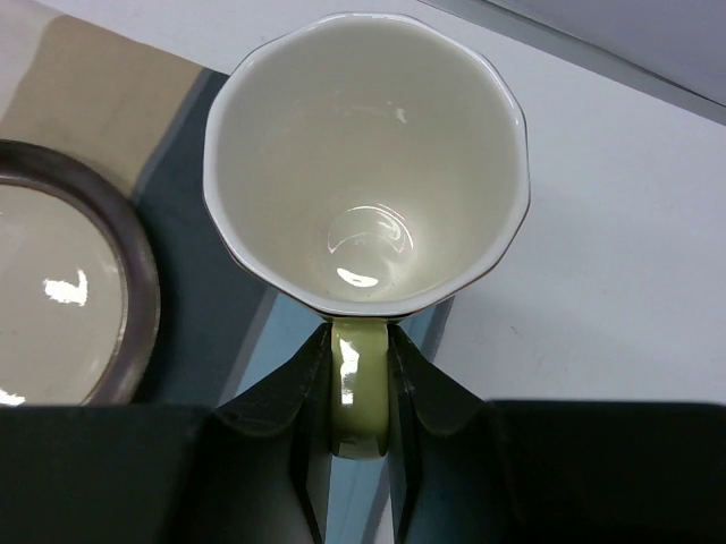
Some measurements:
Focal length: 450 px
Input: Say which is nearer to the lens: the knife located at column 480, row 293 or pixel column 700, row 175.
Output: This image doesn't seem to have a knife in it.
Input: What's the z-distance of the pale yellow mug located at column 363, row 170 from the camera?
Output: I'd say 0.151 metres.
